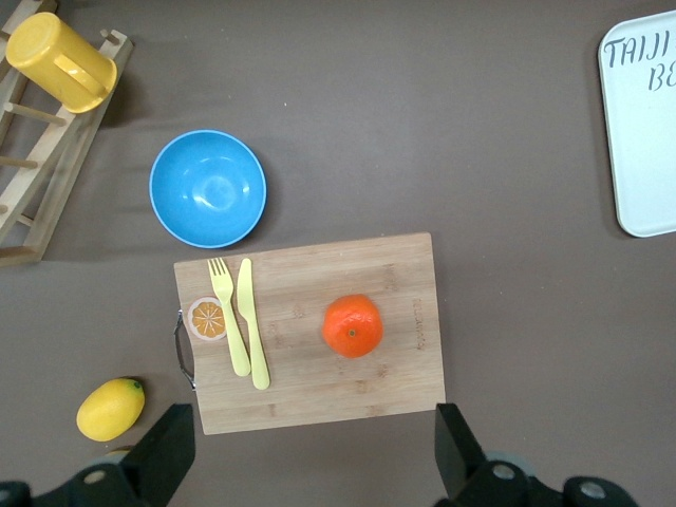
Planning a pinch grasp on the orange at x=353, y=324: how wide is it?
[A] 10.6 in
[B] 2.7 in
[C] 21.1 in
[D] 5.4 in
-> B
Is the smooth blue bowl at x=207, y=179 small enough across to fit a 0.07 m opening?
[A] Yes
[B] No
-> B
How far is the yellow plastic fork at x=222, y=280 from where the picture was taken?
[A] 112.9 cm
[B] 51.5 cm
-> B
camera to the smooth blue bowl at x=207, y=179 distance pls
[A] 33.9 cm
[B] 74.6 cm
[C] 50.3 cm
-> C
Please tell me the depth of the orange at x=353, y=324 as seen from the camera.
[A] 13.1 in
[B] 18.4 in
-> B
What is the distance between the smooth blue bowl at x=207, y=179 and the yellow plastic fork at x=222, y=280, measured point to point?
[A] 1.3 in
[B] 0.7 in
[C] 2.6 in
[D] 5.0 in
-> D
